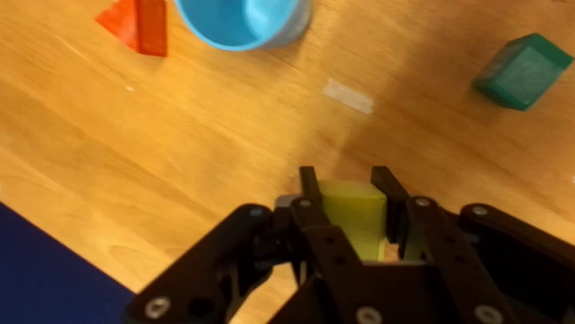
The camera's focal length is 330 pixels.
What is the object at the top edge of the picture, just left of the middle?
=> It is a light blue cup.
Find the distance between the yellow cube near (x=355, y=213) and the camera.
=> 5.5in, roughly.
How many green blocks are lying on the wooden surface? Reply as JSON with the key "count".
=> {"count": 1}
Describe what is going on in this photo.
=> A black gripper is at a yellow block above a light wooden surface. Other brightly coloured things sit on the surface around it, and a dark blue area fills the lower left corner.
